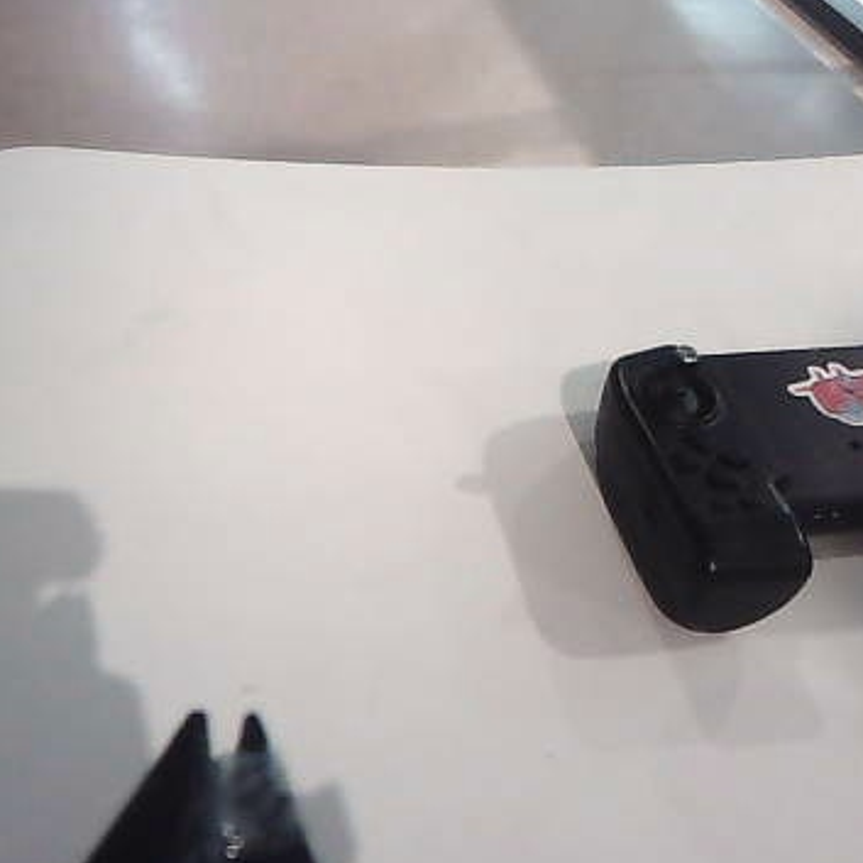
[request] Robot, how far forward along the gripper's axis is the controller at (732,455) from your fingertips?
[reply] ~244 millimetres
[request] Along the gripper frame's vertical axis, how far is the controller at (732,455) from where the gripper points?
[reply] down by 148 millimetres
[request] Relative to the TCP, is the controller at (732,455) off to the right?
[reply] yes
